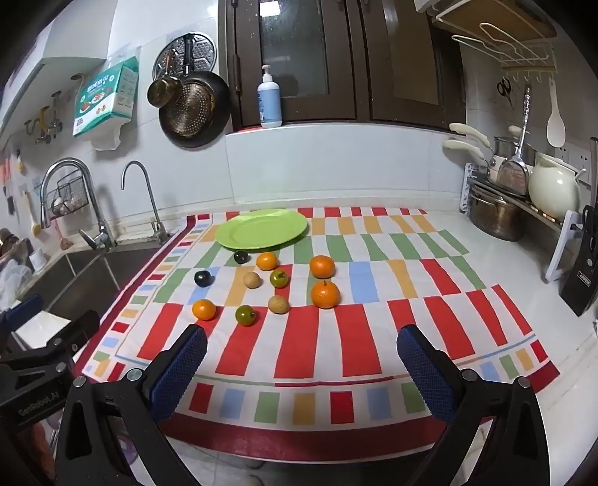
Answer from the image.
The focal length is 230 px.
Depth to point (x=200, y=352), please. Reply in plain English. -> Close to 93 mm.
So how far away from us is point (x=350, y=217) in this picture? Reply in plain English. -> 597 mm or so.
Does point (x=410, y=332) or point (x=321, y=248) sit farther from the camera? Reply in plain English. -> The farther one is point (x=321, y=248).
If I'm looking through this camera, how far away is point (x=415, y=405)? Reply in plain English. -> It's about 177 mm away.
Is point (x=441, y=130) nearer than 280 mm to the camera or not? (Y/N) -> N
